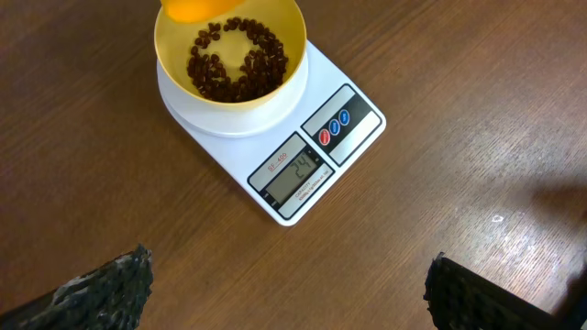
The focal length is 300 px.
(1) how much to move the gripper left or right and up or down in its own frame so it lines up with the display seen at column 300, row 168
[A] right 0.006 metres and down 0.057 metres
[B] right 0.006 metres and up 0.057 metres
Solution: A
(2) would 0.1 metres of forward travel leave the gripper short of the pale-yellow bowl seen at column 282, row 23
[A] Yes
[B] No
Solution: A
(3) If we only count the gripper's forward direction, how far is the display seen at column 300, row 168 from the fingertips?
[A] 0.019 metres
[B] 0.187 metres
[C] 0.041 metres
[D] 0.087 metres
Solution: B
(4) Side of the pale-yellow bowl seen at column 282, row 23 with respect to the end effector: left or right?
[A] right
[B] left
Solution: B
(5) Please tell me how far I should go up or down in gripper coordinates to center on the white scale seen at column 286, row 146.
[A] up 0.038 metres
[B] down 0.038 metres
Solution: B
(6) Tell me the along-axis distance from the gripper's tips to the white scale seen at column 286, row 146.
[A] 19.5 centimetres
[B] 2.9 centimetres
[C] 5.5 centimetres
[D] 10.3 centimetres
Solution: A
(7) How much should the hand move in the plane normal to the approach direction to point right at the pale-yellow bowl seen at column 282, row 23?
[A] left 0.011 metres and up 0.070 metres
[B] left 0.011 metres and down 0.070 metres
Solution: A
